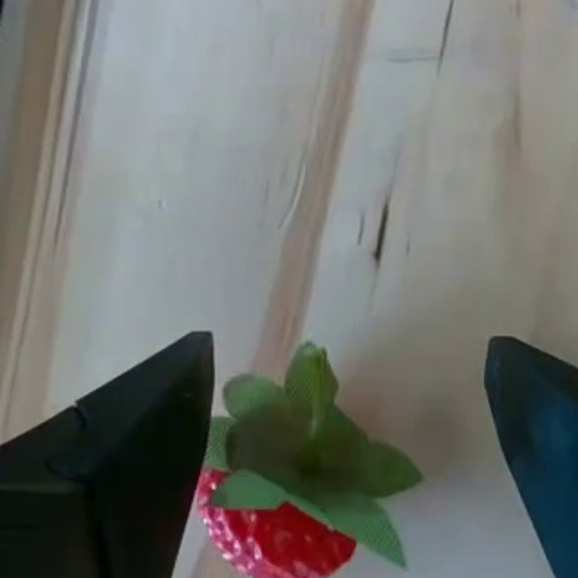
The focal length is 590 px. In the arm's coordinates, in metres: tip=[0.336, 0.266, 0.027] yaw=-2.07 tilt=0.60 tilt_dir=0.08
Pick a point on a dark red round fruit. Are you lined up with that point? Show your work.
Dark red round fruit: pixel (275, 544)
Where the gripper would land if lowered straight down: (365, 371)
Offset right in the picture: about -0.008 m
Offset up in the picture: about -0.026 m
Picture right, in the arm's axes = (cos(yaw), sin(yaw)) = (cos(-2.07), sin(-2.07)) = (-0.479, -0.878)
Picture up, in the arm's axes = (-sin(yaw), cos(yaw)) = (0.878, -0.479)
Move = offset right * picture right + offset up * picture up = -0.008 * (-0.479, -0.878) + (-0.026) * (0.878, -0.479) = (-0.019, 0.019) m
New position = tip + move = (0.336, 0.266) + (-0.019, 0.019) = (0.317, 0.285) m
Distance to move = sqrt((-0.019)^2 + 0.019^2) = 0.027 m
Lined up (within 0.02 m)? 0.027 >= 0.02, so no
